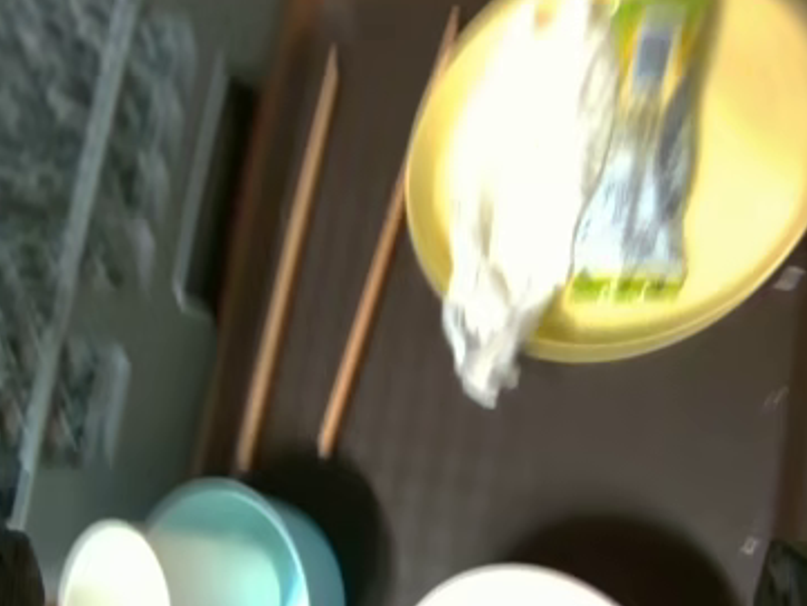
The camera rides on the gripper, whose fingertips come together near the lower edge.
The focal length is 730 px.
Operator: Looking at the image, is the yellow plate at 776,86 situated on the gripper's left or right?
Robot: Right
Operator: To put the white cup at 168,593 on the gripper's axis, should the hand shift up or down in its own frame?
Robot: Down
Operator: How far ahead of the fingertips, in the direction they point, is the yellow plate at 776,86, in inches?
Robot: 8.9 inches
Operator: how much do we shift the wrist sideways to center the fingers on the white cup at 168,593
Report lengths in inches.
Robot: Left: 3.7 inches
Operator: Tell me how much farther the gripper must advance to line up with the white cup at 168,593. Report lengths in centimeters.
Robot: 15.6 centimeters
